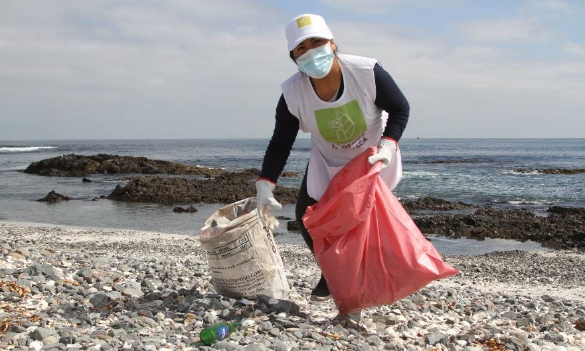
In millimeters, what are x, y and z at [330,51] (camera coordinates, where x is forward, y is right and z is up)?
(3149, 228, 747)

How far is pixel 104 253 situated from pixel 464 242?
23.2 feet

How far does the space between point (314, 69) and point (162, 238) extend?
7.45 meters

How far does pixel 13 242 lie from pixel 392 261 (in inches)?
271

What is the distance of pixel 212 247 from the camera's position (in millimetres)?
3704

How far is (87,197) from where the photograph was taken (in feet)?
57.6

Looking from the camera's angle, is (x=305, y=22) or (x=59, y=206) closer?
(x=305, y=22)

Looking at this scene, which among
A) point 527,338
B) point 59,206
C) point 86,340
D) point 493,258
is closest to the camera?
point 86,340

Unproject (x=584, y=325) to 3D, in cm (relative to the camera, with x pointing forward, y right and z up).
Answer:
(386, 216, -111)

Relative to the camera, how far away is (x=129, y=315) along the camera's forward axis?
3489 millimetres

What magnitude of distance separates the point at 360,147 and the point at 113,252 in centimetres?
546

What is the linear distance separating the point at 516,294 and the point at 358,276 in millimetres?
3433

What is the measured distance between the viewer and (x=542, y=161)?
40606mm

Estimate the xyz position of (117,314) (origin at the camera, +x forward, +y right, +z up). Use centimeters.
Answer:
(350, -118, -93)

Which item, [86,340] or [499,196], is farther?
[499,196]

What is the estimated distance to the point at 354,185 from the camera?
3.17 meters

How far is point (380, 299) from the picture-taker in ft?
10.2

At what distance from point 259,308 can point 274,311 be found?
121 mm

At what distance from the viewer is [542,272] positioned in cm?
745

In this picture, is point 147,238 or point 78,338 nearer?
point 78,338

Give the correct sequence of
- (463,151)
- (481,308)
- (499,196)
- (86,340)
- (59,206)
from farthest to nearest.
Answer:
(463,151) > (499,196) > (59,206) > (481,308) > (86,340)

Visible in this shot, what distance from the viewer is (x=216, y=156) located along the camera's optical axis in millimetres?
50403

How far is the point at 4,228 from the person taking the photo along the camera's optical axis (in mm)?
10472
